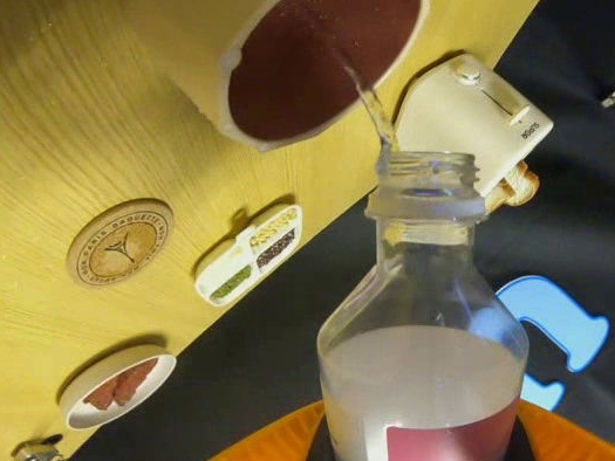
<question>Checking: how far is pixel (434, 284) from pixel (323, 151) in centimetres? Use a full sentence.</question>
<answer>The distance from pixel (434, 284) to pixel (323, 151) is 35.5 cm.</answer>
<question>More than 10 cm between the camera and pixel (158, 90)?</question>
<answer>Yes.</answer>
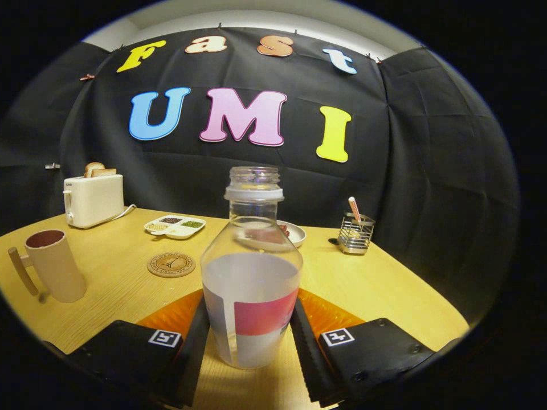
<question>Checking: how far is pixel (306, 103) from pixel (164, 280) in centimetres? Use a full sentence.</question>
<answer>The distance from pixel (306, 103) to pixel (164, 280) is 83.8 cm.</answer>
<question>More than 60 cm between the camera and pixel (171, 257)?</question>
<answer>No.</answer>
